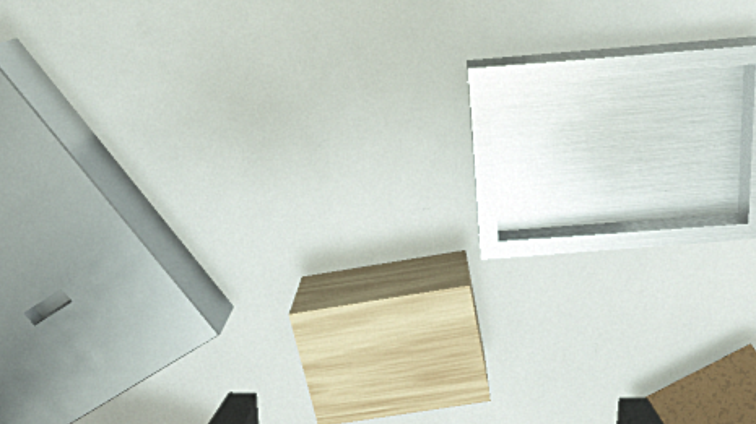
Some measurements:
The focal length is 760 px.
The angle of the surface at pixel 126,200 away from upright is 0°.
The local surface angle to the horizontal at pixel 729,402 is 65°.
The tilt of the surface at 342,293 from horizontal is 90°.
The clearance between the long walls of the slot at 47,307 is 0.005 meters.
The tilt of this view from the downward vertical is 23°.
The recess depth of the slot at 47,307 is 0.005 meters.
